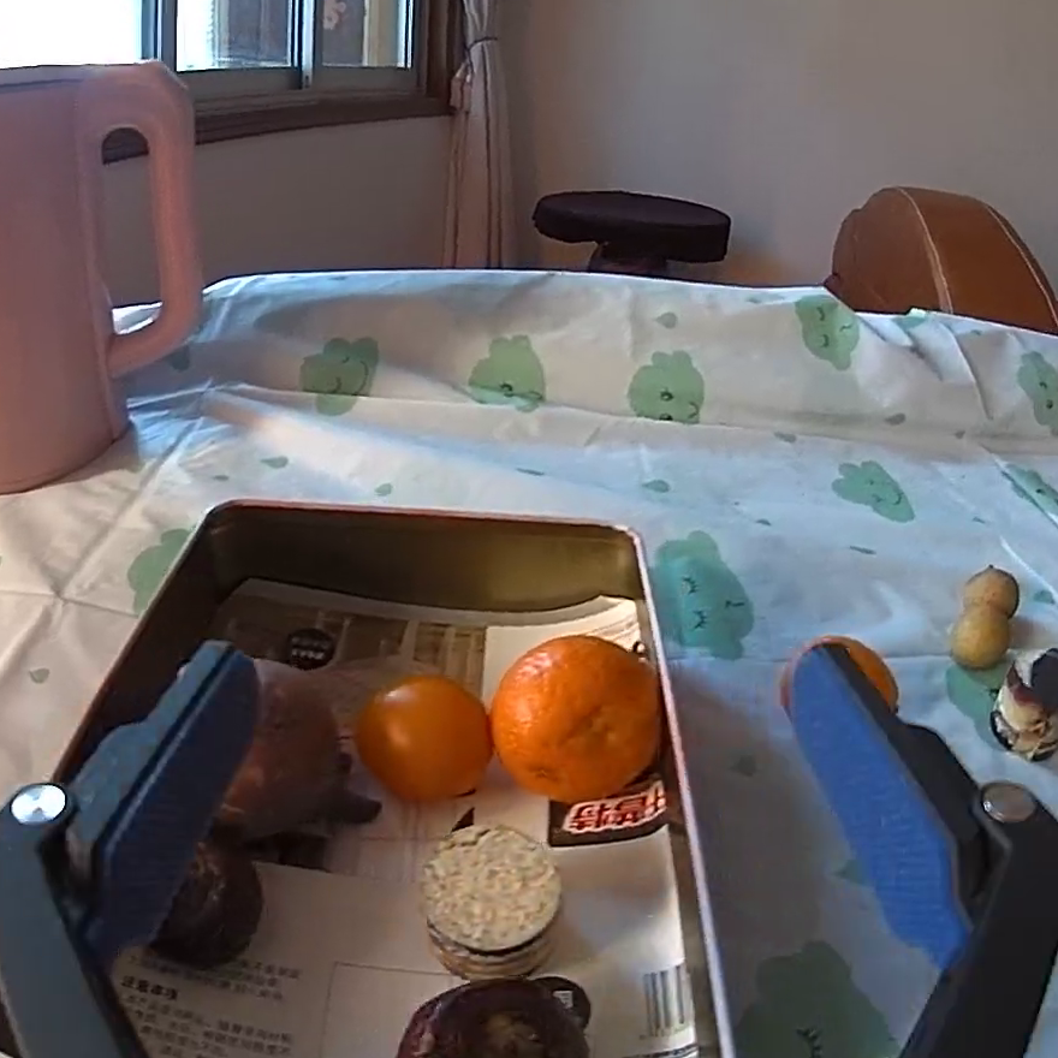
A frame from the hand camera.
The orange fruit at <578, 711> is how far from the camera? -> 17.8 centimeters
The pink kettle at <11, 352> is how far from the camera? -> 29.9 centimeters
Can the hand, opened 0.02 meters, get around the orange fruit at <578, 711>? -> no
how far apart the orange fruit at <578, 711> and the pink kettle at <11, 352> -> 31.5 centimeters
